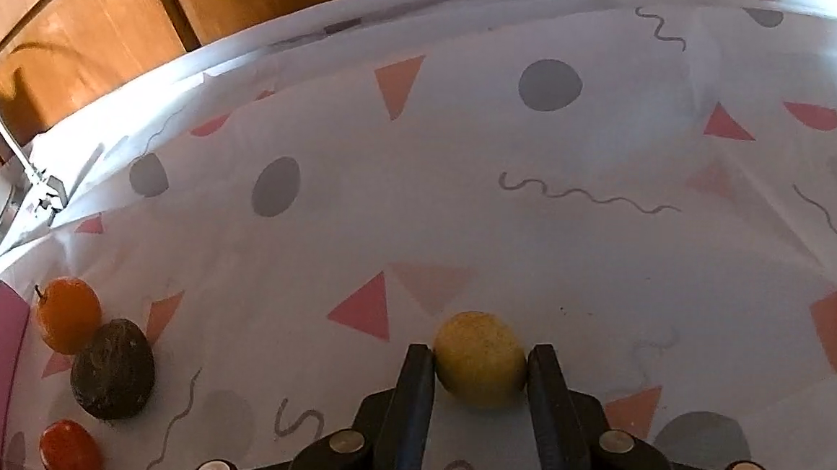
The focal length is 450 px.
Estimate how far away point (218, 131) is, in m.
0.20
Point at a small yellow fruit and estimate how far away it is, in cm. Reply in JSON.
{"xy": [480, 357], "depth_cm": 11.6}
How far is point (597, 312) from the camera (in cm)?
13.9
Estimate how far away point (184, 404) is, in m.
0.13
